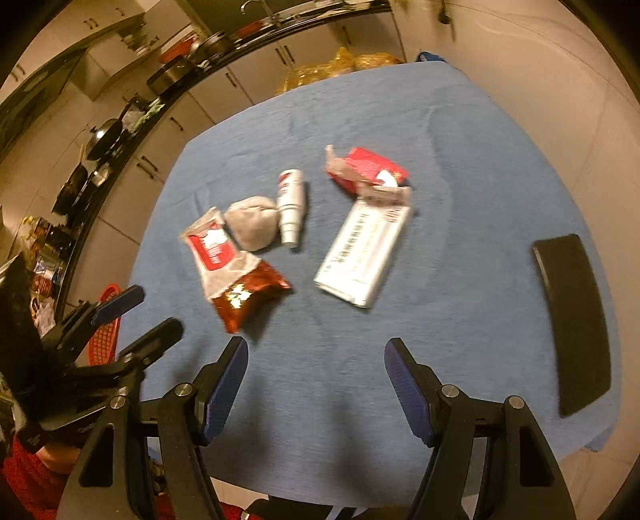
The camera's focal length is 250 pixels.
estimated depth of the spot at x=338, y=350	20.0 cm
the spot at x=203, y=247 ↔ the spot at x=373, y=236 distance	19.0 cm
the spot at x=379, y=415 ↔ the spot at x=165, y=167 distance	146.6 cm
lens-to-spot at x=373, y=236 distance	21.7 cm
the spot at x=437, y=167 depth estimate	23.8 cm
relative depth the spot at x=393, y=213 wrt the spot at x=379, y=415	5.4 cm
the spot at x=203, y=247 distance to camera	26.6 cm
